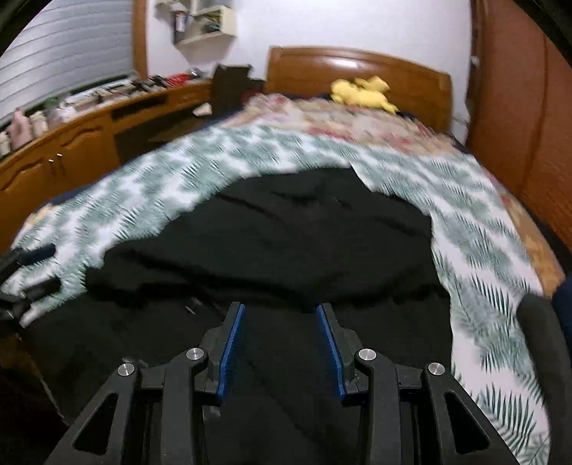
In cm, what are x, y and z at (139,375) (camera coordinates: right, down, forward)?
(-4.9, 4.8, 5.9)

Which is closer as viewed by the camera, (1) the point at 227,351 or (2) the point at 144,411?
(2) the point at 144,411

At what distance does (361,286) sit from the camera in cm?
27.5

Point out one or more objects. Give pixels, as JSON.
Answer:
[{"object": "wooden desk", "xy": [71, 141]}]

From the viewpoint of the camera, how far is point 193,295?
286mm

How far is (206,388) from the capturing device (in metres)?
0.061

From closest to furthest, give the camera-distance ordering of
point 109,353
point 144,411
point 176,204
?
point 144,411
point 109,353
point 176,204

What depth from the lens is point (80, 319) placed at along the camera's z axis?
0.219 m

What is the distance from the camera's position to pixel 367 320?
0.255 meters

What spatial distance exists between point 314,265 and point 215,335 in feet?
0.745

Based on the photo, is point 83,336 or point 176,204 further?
point 176,204

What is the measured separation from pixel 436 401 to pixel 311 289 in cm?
22.5

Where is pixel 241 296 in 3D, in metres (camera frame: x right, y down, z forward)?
(-0.053, 0.076, 0.276)

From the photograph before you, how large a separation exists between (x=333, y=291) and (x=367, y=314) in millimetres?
51

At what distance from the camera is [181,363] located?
0.067 meters

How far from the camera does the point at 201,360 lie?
0.070 metres

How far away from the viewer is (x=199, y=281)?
0.933 feet

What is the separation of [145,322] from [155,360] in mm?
58
